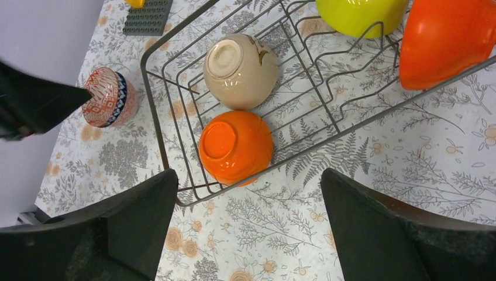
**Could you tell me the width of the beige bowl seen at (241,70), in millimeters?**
To grasp the beige bowl seen at (241,70), the gripper must open about 107 millimeters.

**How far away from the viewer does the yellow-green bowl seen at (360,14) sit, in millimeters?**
From where the picture was taken, the yellow-green bowl seen at (360,14) is about 276 millimeters away.

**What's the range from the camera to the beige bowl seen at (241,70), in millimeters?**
The distance between the camera and the beige bowl seen at (241,70) comes out to 339 millimeters.

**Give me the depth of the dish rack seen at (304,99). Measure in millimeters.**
Relative to the camera, the dish rack seen at (304,99) sits at a depth of 384 millimeters.

